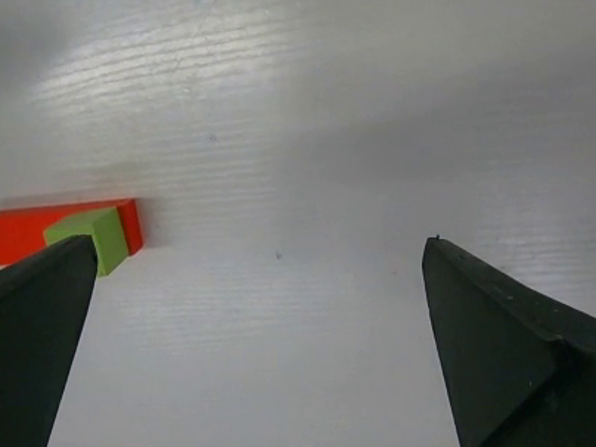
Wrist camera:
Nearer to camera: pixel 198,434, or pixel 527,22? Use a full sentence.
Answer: Comparing pixel 198,434 with pixel 527,22, the nearer to the camera is pixel 527,22.
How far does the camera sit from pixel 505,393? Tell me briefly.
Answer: The camera's distance to pixel 505,393 comes out to 10.0 centimetres.
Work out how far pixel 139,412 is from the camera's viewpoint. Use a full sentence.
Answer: Relative to the camera, pixel 139,412 sits at a depth of 31.4 centimetres.
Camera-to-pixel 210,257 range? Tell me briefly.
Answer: In camera coordinates, pixel 210,257 has a depth of 28.0 centimetres.
